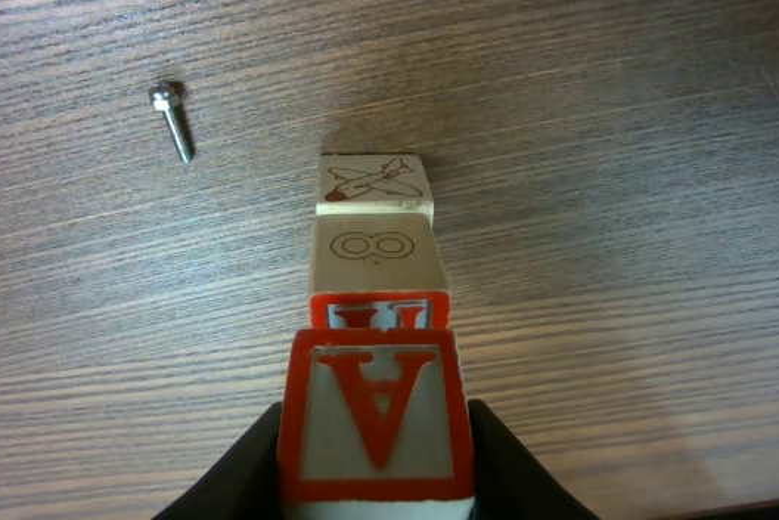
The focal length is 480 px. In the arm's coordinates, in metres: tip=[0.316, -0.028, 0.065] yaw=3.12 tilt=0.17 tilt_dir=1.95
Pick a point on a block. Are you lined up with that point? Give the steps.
Block: at (375, 433)
Spot straight below the gripper: (369, 220)
Offset right in the picture ≈ -0.002 m
Offset up in the picture ≈ 0.016 m, after correcting for the viewing angle (in raw pixels, the point is below the landing spot)
Picture right, in the arm's axes = (cos(yaw), sin(yaw)) = (cos(3.12), sin(3.12)) = (-1.000, 0.022)
Picture up, in the arm's axes = (-sin(yaw), cos(yaw)) = (-0.022, -1.000)
Move = offset right × picture right + offset up × picture up = -0.002 × (-1.000, 0.022) + 0.016 × (-0.022, -1.000) = (0.002, -0.016) m
Target = tip + move = (0.316, -0.028) + (0.002, -0.016) = (0.318, -0.044) m
Distance to move = √(0.002² + (-0.016)²) = 0.016 m
Lined up (within 0.02 m)? 0.016 < 0.02, so yes
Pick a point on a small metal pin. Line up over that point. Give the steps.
Small metal pin: at (165, 98)
Spot straight below the gripper: (369, 220)
Offset right in the picture ≈ -0.054 m
Offset up in the picture ≈ 0.044 m
Picture right, in the arm's axes = (cos(yaw), sin(yaw)) = (cos(3.12), sin(3.12)) = (-1.000, 0.022)
Picture up, in the arm's axes = (-sin(yaw), cos(yaw)) = (-0.022, -1.000)
Move = offset right × picture right + offset up × picture up = -0.054 × (-1.000, 0.022) + 0.044 × (-0.022, -1.000) = (0.053, -0.045) m
Target = tip + move = (0.316, -0.028) + (0.053, -0.045) = (0.369, -0.073) m
Distance to move = √(0.053² + (-0.045)²) = 0.070 m
Lined up before moving (within 0.02 m)? 0.070 ≥ 0.02, so no
